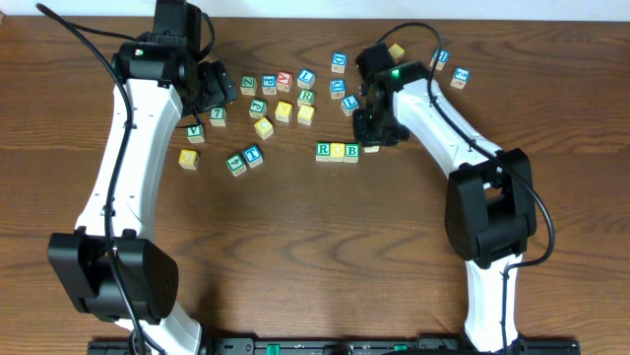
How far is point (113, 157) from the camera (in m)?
0.456
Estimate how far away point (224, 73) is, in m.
0.716
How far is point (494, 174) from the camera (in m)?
0.550
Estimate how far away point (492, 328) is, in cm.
64.1
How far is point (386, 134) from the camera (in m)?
0.813
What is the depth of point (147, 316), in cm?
47.0
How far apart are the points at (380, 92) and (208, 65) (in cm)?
26.7
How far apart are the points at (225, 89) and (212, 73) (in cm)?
3.4
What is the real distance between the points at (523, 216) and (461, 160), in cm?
10.3
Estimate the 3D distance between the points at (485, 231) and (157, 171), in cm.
38.5
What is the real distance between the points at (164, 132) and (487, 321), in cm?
50.0
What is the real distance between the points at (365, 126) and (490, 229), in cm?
35.7
